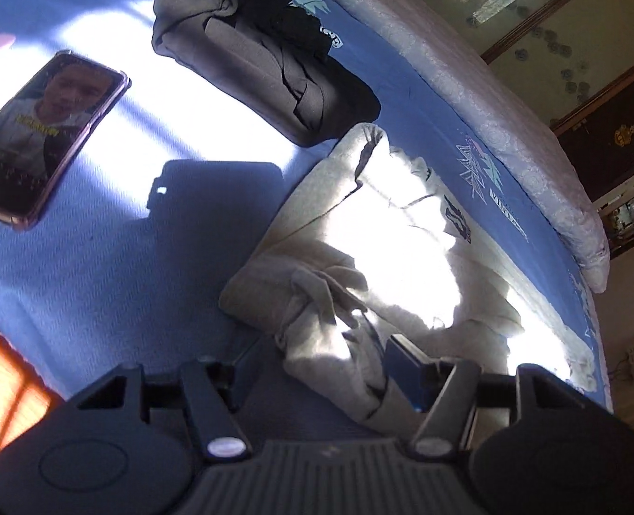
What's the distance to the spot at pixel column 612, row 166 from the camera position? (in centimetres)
204.2
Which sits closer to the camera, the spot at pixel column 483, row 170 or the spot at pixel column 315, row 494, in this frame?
spot at pixel column 315, row 494
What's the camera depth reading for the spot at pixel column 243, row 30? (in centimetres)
31.3
